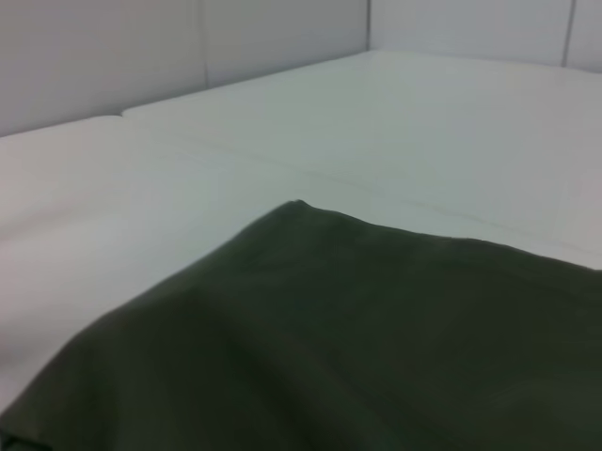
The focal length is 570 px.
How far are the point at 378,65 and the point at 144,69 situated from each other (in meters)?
0.423

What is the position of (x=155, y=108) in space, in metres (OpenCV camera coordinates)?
(-0.226, -0.178, 0.856)

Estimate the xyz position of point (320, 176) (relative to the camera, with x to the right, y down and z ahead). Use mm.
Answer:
(13, -50, 552)

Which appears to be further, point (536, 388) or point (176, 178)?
point (176, 178)

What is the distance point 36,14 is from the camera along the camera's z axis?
2.437ft

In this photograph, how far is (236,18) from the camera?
95.8 cm

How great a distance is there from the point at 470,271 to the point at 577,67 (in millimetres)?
705

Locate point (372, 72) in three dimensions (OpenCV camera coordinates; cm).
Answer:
(11.4, -27.1, 100.1)

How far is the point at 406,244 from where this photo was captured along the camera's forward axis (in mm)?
391

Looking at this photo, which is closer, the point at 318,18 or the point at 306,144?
the point at 306,144

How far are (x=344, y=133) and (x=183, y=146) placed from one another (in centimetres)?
19.0

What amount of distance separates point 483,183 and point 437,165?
0.061 meters

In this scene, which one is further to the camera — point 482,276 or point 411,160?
point 411,160

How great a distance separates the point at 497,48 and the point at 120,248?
0.817m

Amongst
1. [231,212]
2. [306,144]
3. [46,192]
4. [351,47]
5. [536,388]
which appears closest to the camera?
[536,388]

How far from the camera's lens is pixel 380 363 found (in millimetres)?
287

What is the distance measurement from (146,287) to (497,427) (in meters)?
0.232

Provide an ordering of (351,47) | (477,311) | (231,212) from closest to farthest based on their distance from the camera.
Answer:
(477,311) < (231,212) < (351,47)

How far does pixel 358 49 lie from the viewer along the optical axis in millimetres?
1181

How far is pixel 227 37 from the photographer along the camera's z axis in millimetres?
958

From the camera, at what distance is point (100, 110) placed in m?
0.841

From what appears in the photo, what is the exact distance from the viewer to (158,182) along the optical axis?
56.1 cm

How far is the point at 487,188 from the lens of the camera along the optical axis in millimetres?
499
